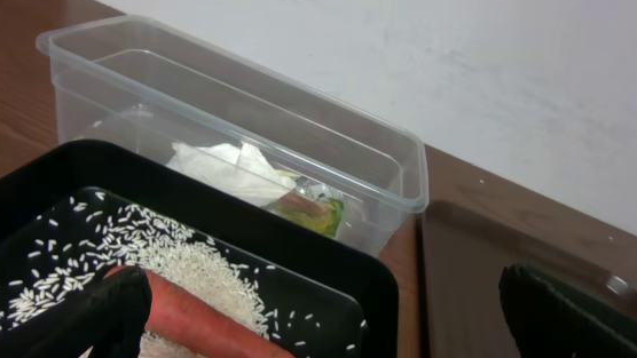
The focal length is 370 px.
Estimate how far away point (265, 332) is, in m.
0.253
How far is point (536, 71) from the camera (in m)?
0.543
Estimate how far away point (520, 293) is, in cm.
8.7
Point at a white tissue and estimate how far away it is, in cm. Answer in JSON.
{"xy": [234, 168], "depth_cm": 30.5}
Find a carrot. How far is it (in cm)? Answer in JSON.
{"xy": [185, 319], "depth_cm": 21.3}
